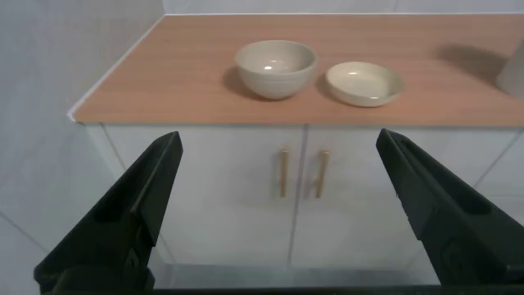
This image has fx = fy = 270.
The distance from the small bowl at (275, 61) to the handle at (324, 154) is 20.9 cm.
From the image, the width of the small bowl at (275, 61) is estimated at 12.3 cm.
